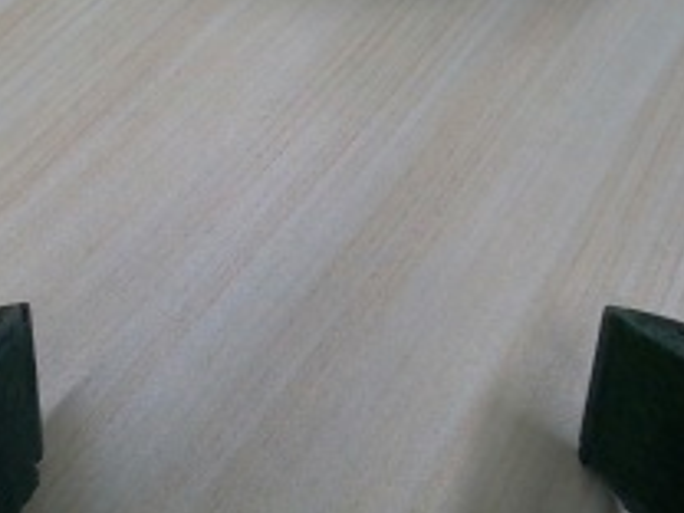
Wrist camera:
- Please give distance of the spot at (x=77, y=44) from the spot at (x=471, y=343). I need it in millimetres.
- 95 millimetres
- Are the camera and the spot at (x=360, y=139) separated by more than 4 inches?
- Yes
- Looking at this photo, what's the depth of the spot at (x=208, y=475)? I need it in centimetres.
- 9.7 centimetres
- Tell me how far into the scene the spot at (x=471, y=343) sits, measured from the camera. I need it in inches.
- 4.5 inches
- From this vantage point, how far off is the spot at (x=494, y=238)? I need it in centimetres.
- 12.5 centimetres
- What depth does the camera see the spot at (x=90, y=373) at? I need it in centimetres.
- 10.3 centimetres
